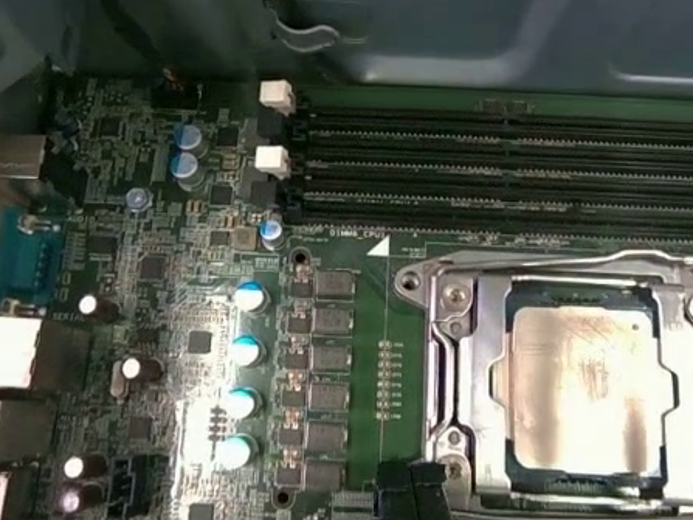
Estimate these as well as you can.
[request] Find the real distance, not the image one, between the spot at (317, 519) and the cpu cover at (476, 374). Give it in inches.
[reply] 2.2
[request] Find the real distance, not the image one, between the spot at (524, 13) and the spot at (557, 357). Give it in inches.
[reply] 3.6
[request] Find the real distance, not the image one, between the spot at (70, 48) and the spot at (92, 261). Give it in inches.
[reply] 2.4
